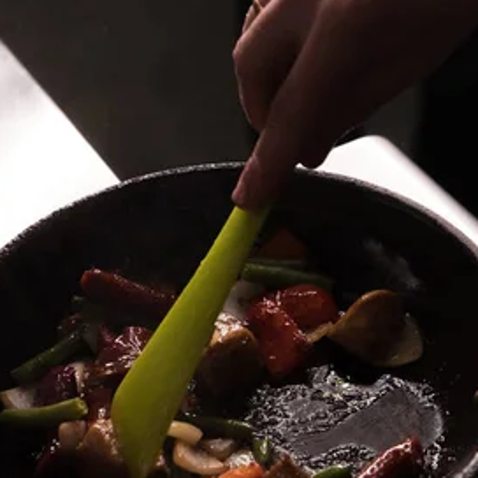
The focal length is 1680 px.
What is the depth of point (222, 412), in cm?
83.9
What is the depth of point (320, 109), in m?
0.743
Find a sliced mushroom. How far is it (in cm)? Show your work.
Location: (378, 331)
Edge pixels: (341, 317), (422, 348)
Apparent span = sqrt((422 - 341)^2 + (348 - 317)^2) = 87 px
Real span: about 4.4 cm
Depth = focal length * real span / apparent span = 1680 * 4.4 / 87 = 85.0 cm
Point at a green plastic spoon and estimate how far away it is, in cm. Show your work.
Location: (178, 345)
Edge pixels: (125, 461), (248, 211)
Apparent span = sqrt((248 - 125)^2 + (461 - 211)^2) = 279 px
Real span: about 13.0 cm
Depth = focal length * real span / apparent span = 1680 * 13.0 / 279 = 78.3 cm
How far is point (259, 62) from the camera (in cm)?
77.0
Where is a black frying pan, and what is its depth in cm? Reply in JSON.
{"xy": [289, 413], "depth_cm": 83.6}
